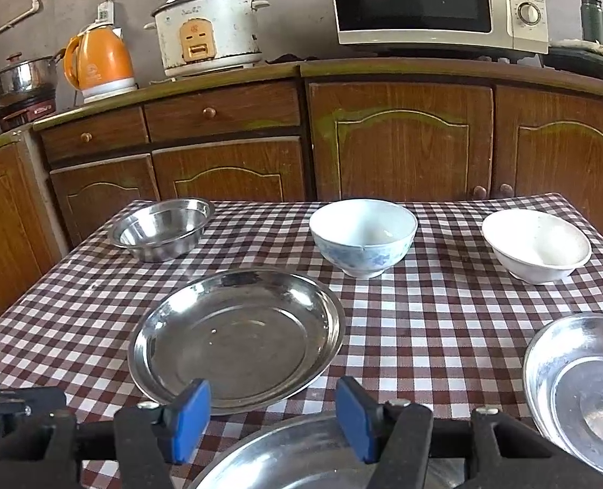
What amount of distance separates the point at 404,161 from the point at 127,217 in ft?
1.741

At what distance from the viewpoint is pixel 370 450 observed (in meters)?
0.087

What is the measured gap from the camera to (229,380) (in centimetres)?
34.4

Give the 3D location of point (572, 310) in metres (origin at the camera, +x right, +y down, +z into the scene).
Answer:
(0.313, 0.065, 0.380)

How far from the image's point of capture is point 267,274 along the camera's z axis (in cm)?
44.9

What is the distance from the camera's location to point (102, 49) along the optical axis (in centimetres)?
92.6

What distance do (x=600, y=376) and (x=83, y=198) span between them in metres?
1.161

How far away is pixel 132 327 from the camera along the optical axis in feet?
1.395

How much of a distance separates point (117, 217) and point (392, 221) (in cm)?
53.6

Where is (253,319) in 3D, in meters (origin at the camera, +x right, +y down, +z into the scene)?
(-0.051, 0.079, 0.419)

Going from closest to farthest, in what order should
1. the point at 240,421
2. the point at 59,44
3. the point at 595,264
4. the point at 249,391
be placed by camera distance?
the point at 240,421 → the point at 249,391 → the point at 595,264 → the point at 59,44

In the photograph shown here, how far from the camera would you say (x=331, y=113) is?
30.39 inches

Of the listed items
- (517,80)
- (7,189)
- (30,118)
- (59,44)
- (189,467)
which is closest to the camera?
(189,467)

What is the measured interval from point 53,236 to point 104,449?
120.5cm

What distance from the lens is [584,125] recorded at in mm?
642

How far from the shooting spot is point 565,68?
2.402 ft

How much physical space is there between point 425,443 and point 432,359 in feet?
0.974

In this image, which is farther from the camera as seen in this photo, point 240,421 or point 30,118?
point 30,118

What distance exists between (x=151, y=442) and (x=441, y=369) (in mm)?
312

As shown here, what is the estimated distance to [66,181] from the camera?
98.0 cm

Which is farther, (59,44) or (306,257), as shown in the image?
(59,44)

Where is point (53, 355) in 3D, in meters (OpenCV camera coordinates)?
(-0.283, 0.122, 0.383)

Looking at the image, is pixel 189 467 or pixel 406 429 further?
pixel 189 467
